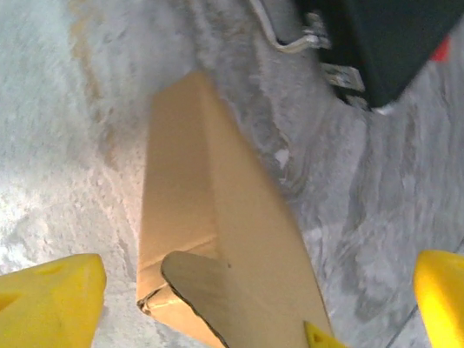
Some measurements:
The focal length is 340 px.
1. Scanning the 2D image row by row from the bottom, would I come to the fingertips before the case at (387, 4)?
Yes
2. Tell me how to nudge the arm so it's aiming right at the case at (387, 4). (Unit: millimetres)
105 millimetres right, 55 millimetres up
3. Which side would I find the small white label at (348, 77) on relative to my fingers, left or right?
Right
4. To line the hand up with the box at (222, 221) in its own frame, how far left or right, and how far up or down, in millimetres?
14 millimetres left, 21 millimetres down
